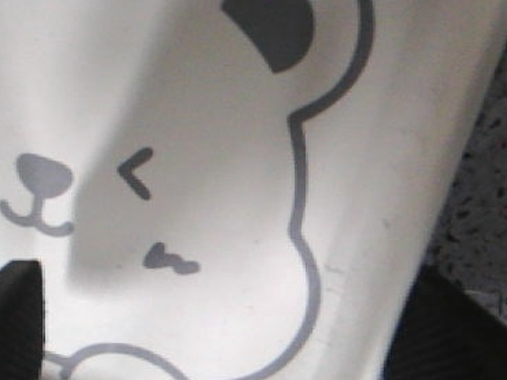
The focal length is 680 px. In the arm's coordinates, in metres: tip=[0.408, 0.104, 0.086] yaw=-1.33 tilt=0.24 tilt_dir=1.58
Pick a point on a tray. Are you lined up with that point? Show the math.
Tray: pixel (474, 14)
Going straight down, the gripper lands at: (243, 259)
Error right in the image ≈ 0.037 m
Error up in the image ≈ 0.052 m
Image right, in the arm's axes = (cos(yaw), sin(yaw)) = (cos(-1.33), sin(-1.33)) = (0.238, -0.971)
Image up, in the arm's axes = (-sin(yaw), cos(yaw)) = (0.971, 0.238)
Move = error right * image right + error up * image up = 0.037 * (0.238, -0.971) + 0.052 * (0.971, 0.238) = (0.059, -0.024) m
Goal = tip + move = (0.408, 0.104) + (0.059, -0.024) = (0.467, 0.080) m
Distance to move = sqrt(0.059^2 + (-0.024)^2) = 0.064 m
Lined up (within 0.02 m)? 0.064 >= 0.02, so no
